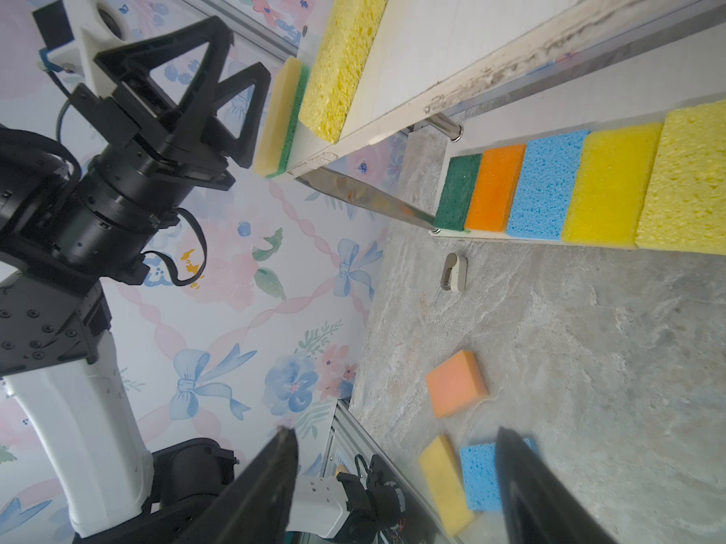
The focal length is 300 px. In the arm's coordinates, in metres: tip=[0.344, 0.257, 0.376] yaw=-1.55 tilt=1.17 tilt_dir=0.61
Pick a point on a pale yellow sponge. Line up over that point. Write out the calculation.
Pale yellow sponge: pixel (722, 138)
Going straight down, the gripper lands at: (682, 421)
Gap right in the picture ≈ 0.102 m
Gap up in the picture ≈ 0.204 m
Picture right, in the arm's axes = (cos(yaw), sin(yaw)) = (cos(-1.55), sin(-1.55)) = (0.021, -1.000)
Picture up, in the arm's axes = (-sin(yaw), cos(yaw)) = (1.000, 0.021)
Move = gap right × picture right + gap up × picture up = 0.102 × (0.021, -1.000) + 0.204 × (1.000, 0.021) = (0.206, -0.098) m
Target = tip + move = (0.344, 0.257) + (0.206, -0.098) = (0.550, 0.159) m
Length of the move = √(0.206² + (-0.098)²) = 0.228 m
Lined up to begin with (within 0.02 m)? 0.228 ≥ 0.02, so no
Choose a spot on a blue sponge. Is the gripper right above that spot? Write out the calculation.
Blue sponge: pixel (552, 155)
Going straight down, the gripper lands at: (682, 421)
Gap right in the picture ≈ -0.024 m
Gap up in the picture ≈ 0.281 m
Picture right, in the arm's axes = (cos(yaw), sin(yaw)) = (cos(-1.55), sin(-1.55)) = (0.021, -1.000)
Picture up, in the arm's axes = (-sin(yaw), cos(yaw)) = (1.000, 0.021)
Move = gap right × picture right + gap up × picture up = -0.024 × (0.021, -1.000) + 0.281 × (1.000, 0.021) = (0.280, 0.030) m
Target = tip + move = (0.344, 0.257) + (0.280, 0.030) = (0.624, 0.287) m
Length of the move = √(0.280² + 0.030²) = 0.282 m
Lined up (within 0.02 m)? 0.282 ≥ 0.02, so no
